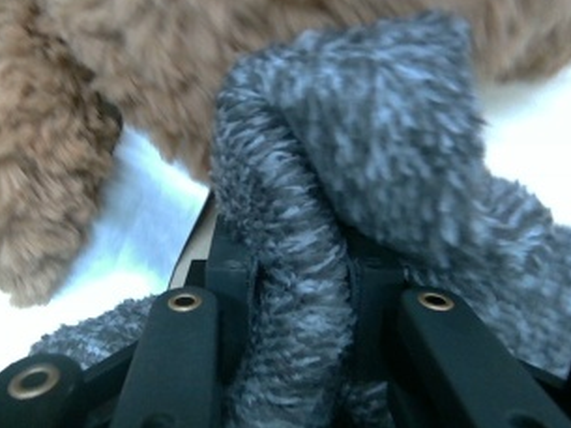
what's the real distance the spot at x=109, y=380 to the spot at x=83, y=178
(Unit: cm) roughly 6.9 cm
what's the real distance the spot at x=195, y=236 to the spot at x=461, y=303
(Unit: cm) roughly 9.8 cm
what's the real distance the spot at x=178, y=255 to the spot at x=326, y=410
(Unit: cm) roughly 8.6 cm
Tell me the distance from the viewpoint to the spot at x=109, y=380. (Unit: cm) roughly 6.3 cm
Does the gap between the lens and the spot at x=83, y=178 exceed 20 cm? no
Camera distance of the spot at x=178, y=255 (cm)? roughly 14.6 cm
